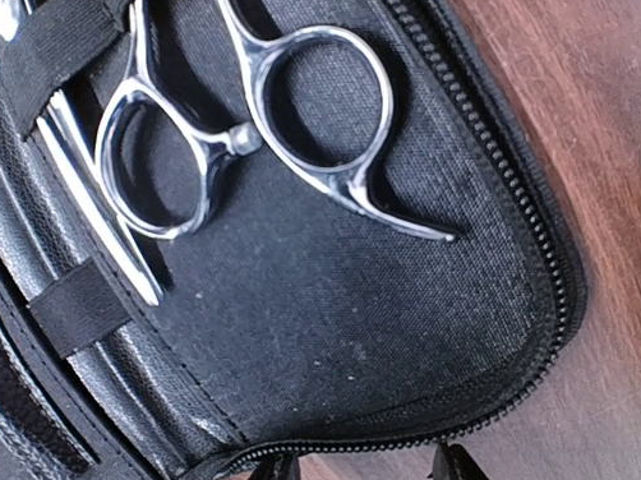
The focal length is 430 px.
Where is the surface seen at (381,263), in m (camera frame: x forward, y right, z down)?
(0.076, 0.011, 0.004)

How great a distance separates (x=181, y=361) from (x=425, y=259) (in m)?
0.058

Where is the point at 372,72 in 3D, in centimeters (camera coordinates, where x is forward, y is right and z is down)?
(6.4, 0.8, -2.6)

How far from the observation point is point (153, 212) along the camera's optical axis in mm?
81

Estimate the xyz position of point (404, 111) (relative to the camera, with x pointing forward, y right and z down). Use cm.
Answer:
(6.7, 1.3, -2.1)

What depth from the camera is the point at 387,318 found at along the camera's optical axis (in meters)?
0.080

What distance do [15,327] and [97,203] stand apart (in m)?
0.048

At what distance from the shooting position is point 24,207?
89 mm

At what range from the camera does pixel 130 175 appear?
0.261 feet

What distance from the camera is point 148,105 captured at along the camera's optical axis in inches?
2.87

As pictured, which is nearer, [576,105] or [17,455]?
[576,105]

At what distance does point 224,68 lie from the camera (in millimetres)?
69

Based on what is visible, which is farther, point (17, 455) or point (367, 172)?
point (17, 455)

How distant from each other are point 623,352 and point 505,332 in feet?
0.117

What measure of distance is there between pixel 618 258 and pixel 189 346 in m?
0.094

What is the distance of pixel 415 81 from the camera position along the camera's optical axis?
64 mm

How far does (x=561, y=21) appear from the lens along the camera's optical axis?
6.3 centimetres

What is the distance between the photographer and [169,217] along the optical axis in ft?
0.265

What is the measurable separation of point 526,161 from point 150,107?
0.220 ft

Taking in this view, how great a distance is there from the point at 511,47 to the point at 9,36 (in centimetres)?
10.4
